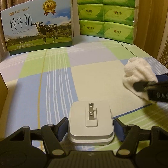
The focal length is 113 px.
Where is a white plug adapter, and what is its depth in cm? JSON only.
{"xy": [91, 125], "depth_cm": 13.2}
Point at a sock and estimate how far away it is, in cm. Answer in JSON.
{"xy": [138, 72], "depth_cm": 19.7}
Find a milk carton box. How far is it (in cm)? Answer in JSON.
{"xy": [38, 25], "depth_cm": 31.5}
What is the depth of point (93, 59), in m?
0.32
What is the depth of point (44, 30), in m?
0.33
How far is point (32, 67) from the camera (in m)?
0.29
